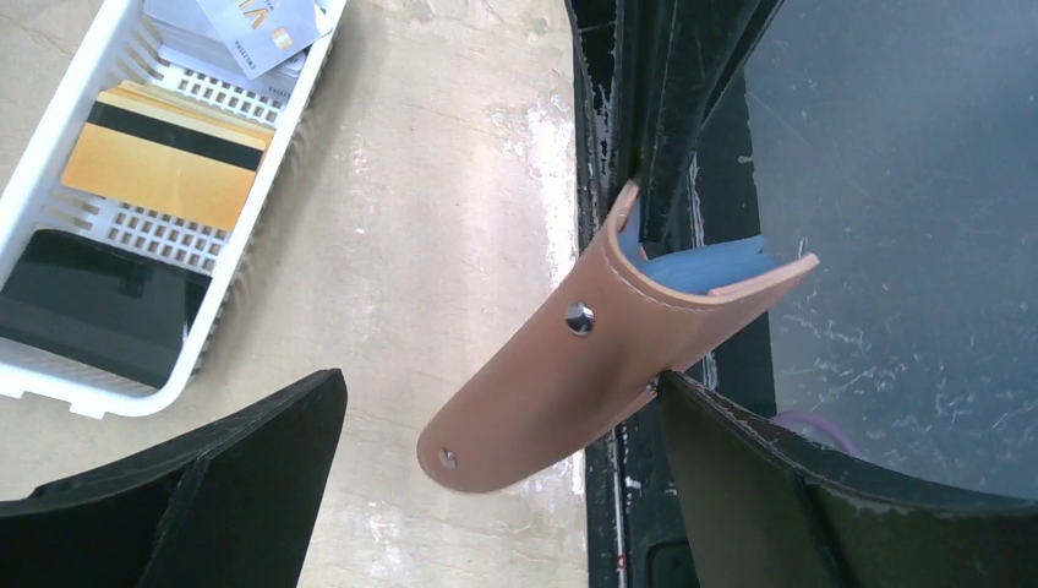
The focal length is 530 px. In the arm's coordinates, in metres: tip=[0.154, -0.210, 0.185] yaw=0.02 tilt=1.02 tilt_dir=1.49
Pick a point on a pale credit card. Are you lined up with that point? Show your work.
Pale credit card: at (268, 30)
Going straight down, the gripper lands at: (498, 384)
Error right in the picture ≈ -0.115 m
Error up in the picture ≈ 0.192 m
Picture right, in the arm's axes = (cos(yaw), sin(yaw)) = (cos(0.02), sin(0.02)) = (1.000, 0.020)
Picture up, in the arm's axes = (-sin(yaw), cos(yaw)) = (-0.020, 1.000)
Move = error right · picture right + error up · picture up = -0.115 · (1.000, 0.020) + 0.192 · (-0.020, 1.000) = (-0.119, 0.190) m
Target = tip + move = (0.154, -0.210) + (-0.119, 0.190) = (0.035, -0.020) m
Length of the move = √((-0.119)² + 0.190²) = 0.224 m
Lined up (within 0.02 m)? 0.224 ≥ 0.02, so no
